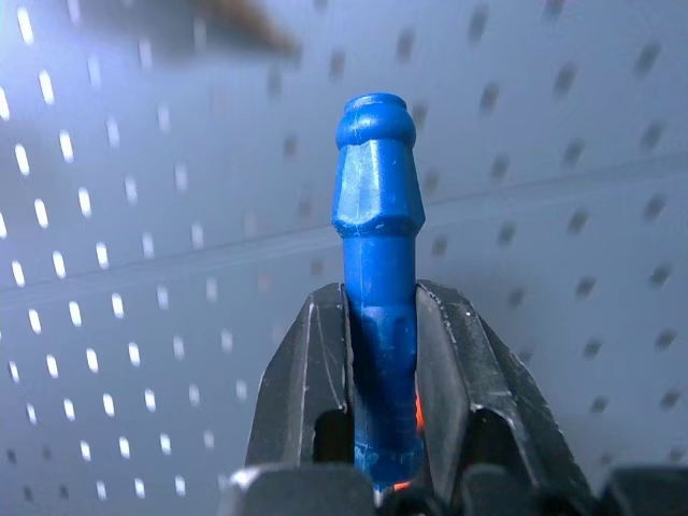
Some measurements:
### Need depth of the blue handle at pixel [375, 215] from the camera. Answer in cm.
8.9

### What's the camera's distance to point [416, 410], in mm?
92

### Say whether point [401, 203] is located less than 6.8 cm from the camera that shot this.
Nope.

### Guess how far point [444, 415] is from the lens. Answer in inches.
2.8

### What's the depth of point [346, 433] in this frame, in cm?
6.4

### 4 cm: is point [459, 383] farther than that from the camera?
Yep.

